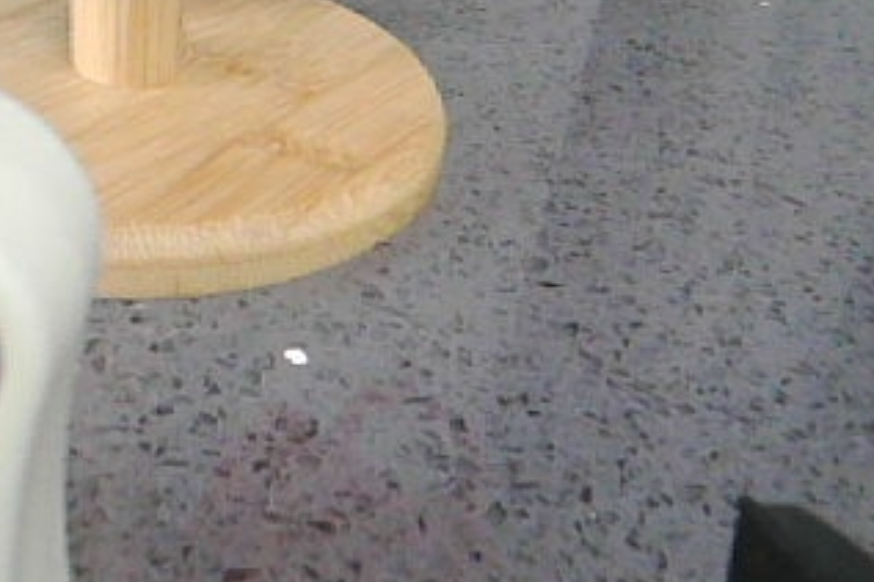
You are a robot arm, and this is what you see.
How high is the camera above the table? The camera is at 5 inches.
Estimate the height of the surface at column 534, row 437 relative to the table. It's 0 inches up.
